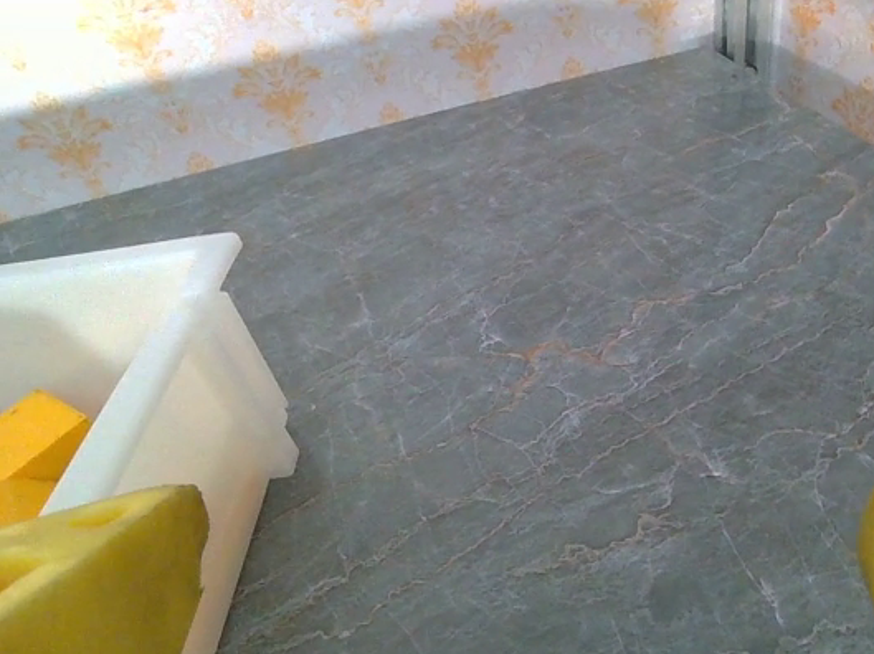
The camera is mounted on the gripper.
### Does the end effector have to travel left to line up with the square yellow-orange brick at (42, 430)? Format: JSON
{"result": true}

### how far forward along the tool axis is the square yellow-orange brick at (42, 430) relative to the finger tips
Measure in centimeters. Format: JSON
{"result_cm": 9.4}

